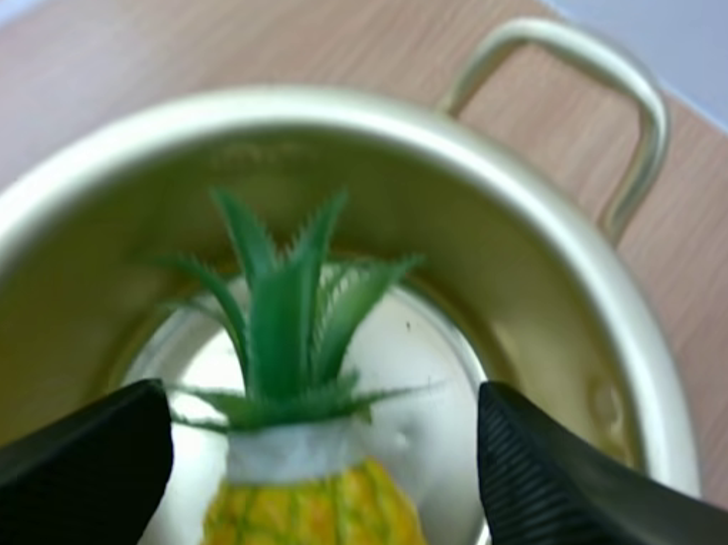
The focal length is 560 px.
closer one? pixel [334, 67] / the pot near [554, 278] pot near [554, 278]
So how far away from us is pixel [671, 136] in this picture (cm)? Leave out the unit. 21.9
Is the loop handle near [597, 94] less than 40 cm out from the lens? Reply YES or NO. YES.
